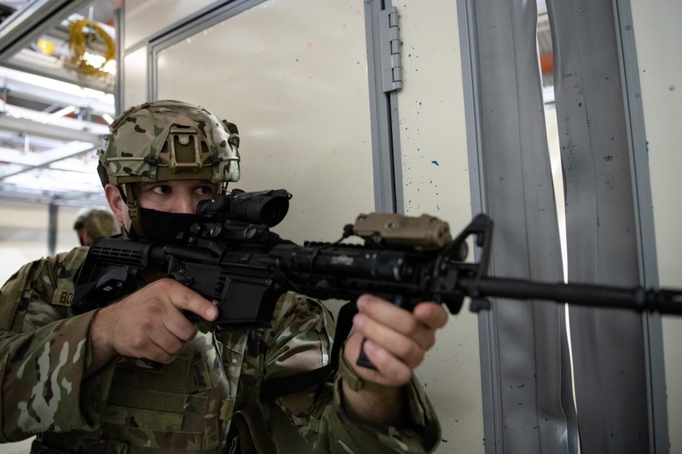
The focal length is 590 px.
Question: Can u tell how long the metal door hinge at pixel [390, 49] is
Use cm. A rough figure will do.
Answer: About 14 cm.

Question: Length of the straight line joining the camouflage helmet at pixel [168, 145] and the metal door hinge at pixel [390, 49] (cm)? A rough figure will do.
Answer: I get 40 cm.

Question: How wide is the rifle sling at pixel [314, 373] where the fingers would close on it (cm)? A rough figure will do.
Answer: It measures about 3 cm.

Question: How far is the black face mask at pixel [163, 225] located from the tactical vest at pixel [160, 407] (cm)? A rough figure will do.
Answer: roughly 29 cm

